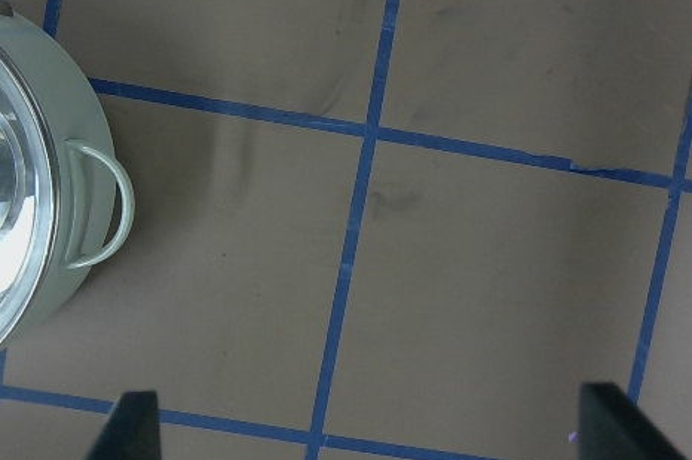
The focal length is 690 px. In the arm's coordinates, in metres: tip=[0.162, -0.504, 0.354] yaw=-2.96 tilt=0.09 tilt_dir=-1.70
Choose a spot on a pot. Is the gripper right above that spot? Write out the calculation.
Pot: pixel (79, 238)
Going straight down, the gripper lands at: (317, 221)
Error right in the picture: about -0.141 m
Error up in the picture: about 0.007 m (as if seen from straight overhead; perspective puts the point's pixel below the landing spot)
Picture right, in the arm's axes = (cos(yaw), sin(yaw)) = (cos(-2.96), sin(-2.96)) = (-0.984, -0.181)
Picture up, in the arm's axes = (-sin(yaw), cos(yaw)) = (0.181, -0.984)
Move = error right * picture right + error up * picture up = -0.141 * (-0.984, -0.181) + 0.007 * (0.181, -0.984) = (0.140, 0.019) m
Target = tip + move = (0.162, -0.504) + (0.140, 0.019) = (0.302, -0.485) m
Length of the move = sqrt(0.140^2 + 0.019^2) = 0.141 m
Lined up (within 0.02 m)? 0.141 >= 0.02, so no
